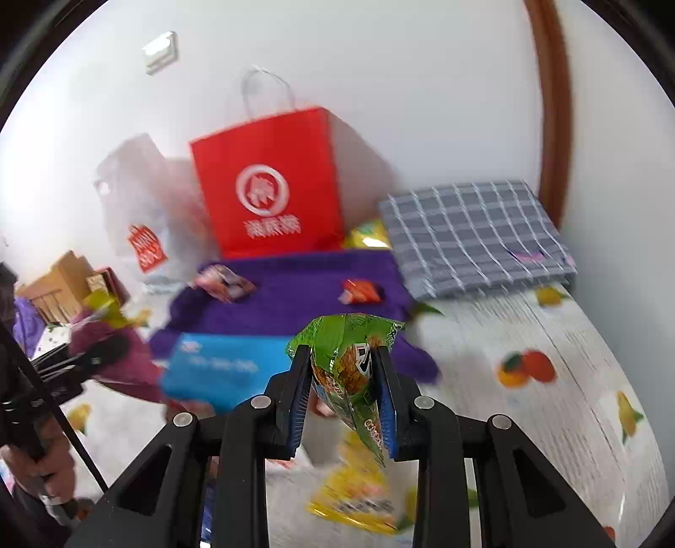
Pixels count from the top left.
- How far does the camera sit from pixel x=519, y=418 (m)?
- roughly 0.184 m
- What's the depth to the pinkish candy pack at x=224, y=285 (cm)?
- roughly 36.6 cm
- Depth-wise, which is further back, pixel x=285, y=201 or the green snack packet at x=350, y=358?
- pixel x=285, y=201
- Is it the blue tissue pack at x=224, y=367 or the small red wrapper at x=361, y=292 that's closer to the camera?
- the blue tissue pack
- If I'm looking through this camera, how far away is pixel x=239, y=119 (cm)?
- roughly 39.4 cm
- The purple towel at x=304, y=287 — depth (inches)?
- roughly 16.0 in
